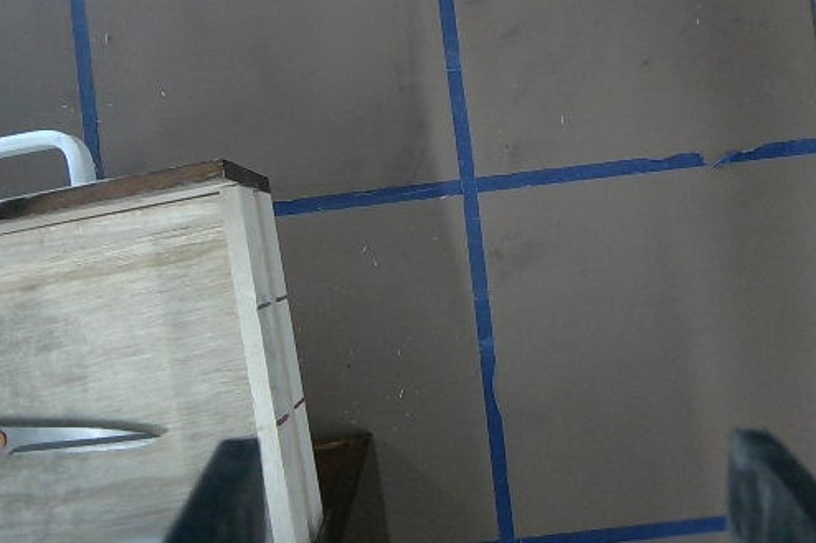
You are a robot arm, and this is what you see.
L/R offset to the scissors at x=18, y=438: 0.210 m left.
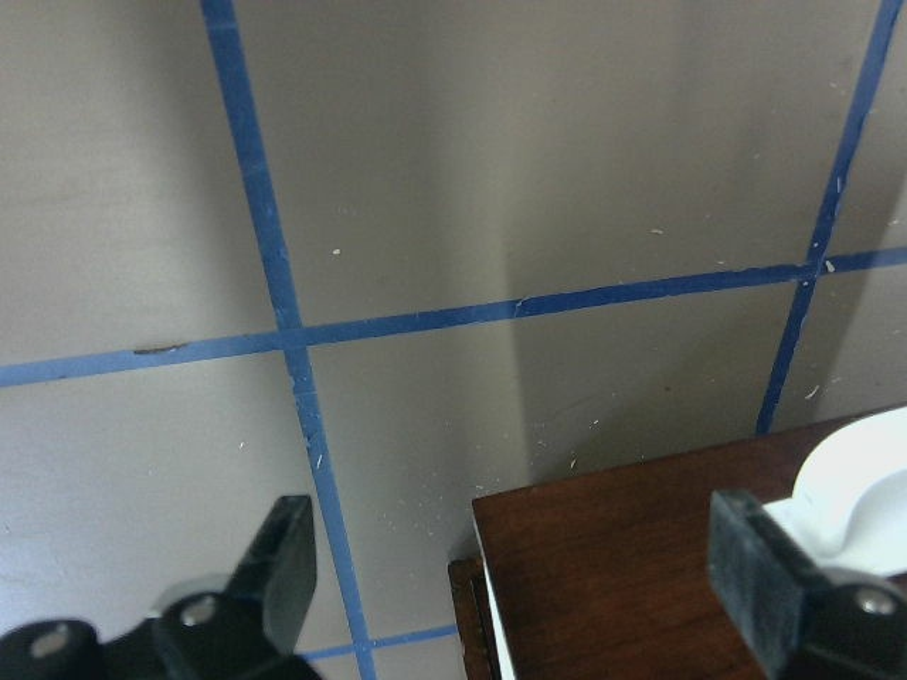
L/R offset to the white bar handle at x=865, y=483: 0.111 m right.
